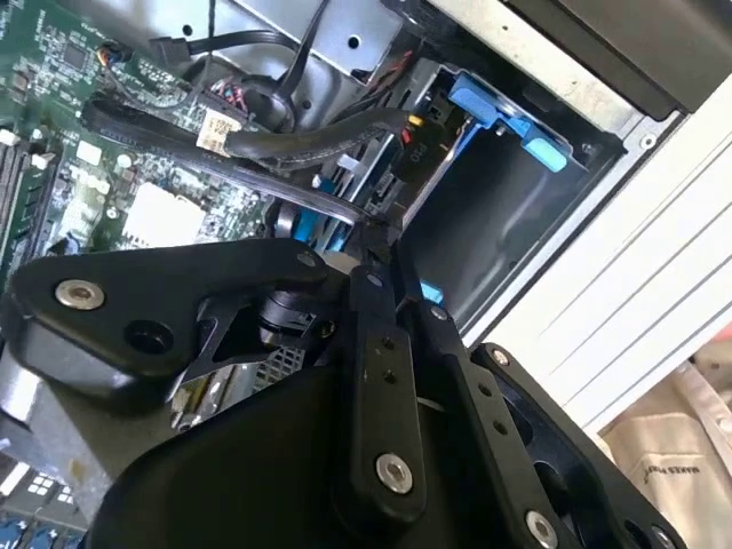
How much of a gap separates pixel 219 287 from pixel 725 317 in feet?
1.50

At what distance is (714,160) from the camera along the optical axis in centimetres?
32.0

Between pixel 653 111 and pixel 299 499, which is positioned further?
pixel 653 111

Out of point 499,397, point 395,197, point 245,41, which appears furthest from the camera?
point 245,41

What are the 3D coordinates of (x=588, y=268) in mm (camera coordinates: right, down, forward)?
(180, -4, 362)

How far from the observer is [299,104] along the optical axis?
0.960 ft

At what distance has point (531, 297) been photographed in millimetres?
375

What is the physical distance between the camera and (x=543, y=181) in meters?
0.20

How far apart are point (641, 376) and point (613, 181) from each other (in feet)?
1.12

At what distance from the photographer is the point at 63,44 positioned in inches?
10.42

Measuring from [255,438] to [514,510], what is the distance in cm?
3.9

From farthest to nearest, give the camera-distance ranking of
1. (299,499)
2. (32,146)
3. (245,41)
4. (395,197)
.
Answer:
(32,146) > (245,41) > (395,197) > (299,499)

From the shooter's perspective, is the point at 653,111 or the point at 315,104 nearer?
the point at 653,111

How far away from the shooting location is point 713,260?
0.36 meters

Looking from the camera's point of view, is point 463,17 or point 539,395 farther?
point 463,17

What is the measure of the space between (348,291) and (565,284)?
1.016 ft

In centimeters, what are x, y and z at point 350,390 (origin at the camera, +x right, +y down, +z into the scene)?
(-0.2, 2.0, 7.7)

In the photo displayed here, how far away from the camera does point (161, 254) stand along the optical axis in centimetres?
8.6

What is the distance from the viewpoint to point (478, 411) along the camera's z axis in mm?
82

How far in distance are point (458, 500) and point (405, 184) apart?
0.407 feet

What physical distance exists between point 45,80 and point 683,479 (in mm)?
727

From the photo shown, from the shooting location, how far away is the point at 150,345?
70mm

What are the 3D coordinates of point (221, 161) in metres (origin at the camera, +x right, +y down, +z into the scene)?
(-0.046, -0.036, 0.144)
